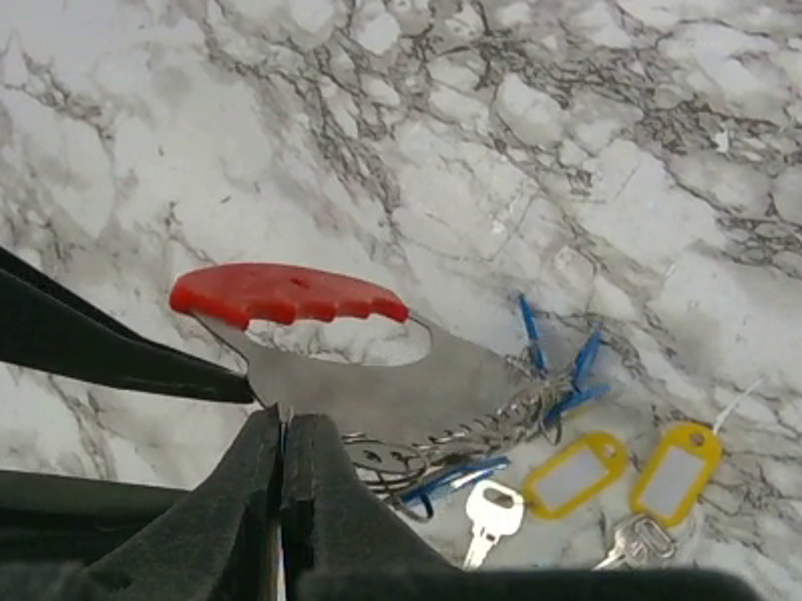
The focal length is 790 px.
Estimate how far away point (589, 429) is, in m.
0.340
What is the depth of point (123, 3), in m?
0.474
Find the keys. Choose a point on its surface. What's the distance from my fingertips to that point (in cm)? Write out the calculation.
Where the fingertips would meet: pixel (288, 426), depth ≈ 14.9 cm
Keys: pixel (573, 473), depth ≈ 34.0 cm
Forward = object depth - fingertip depth = 34.0 - 14.9 = 19.1 cm
Right of the fingertips ≈ 11.4 cm
Down from the fingertips ≈ 4.4 cm
Total distance = √(forward² + right² + down²) = √(19.1² + 11.4² + 4.4²) = 22.7 cm
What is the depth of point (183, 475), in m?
0.425
